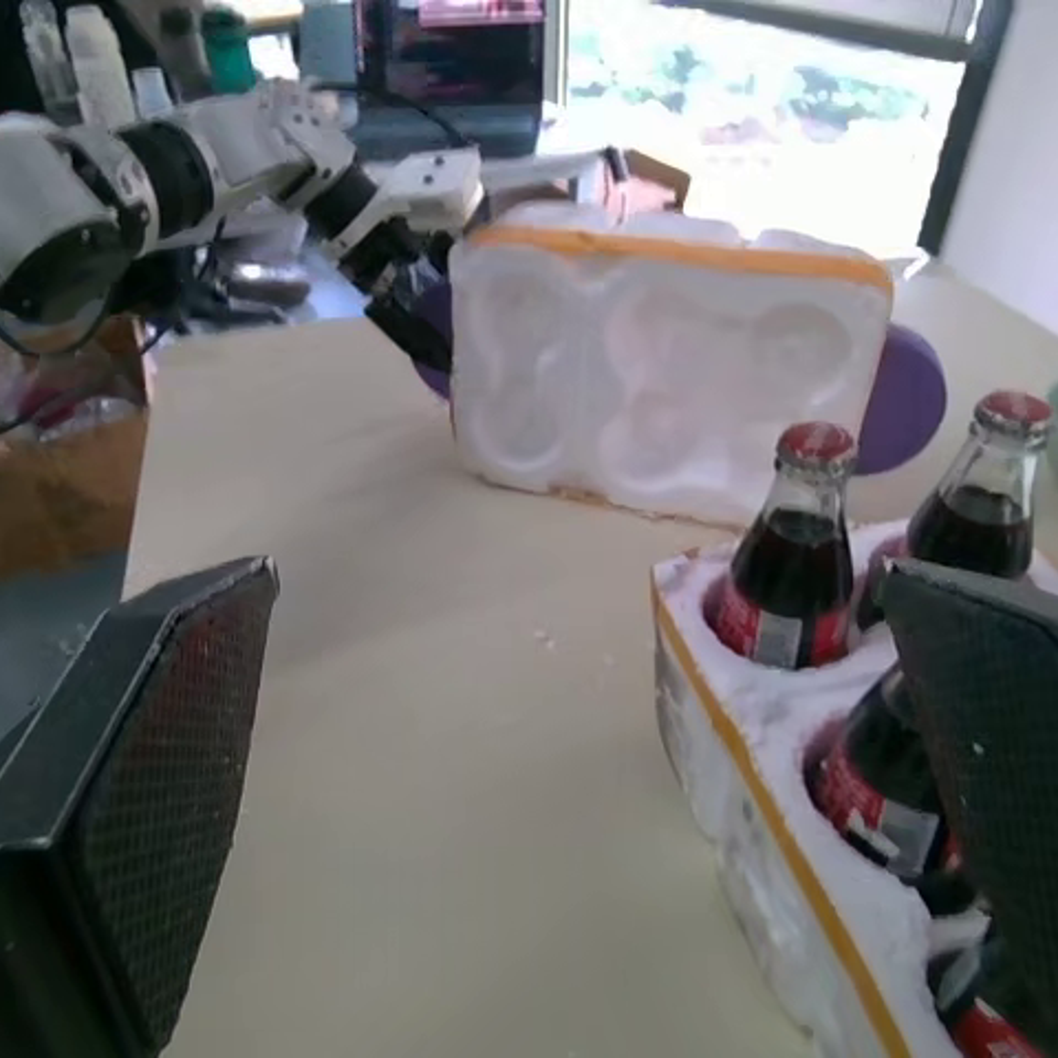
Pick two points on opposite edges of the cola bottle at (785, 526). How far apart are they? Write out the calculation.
True span ≈ 9.7 cm
Edge pixels: (772, 665), (796, 423)
Span in the image = √((796 - 772)² + (665 - 423)²) = 243 px
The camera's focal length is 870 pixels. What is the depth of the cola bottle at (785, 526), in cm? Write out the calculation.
Distance = focal length · true span / span in the image = 870 · 9.7 / 243 = 34.7 cm
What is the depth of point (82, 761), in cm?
6.0
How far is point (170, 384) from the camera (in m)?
0.775
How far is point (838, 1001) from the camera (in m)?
0.274
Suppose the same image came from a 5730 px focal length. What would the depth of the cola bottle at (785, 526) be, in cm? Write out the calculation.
Distance = focal length · true span / span in the image = 5730 · 9.7 / 243 = 228.7 cm
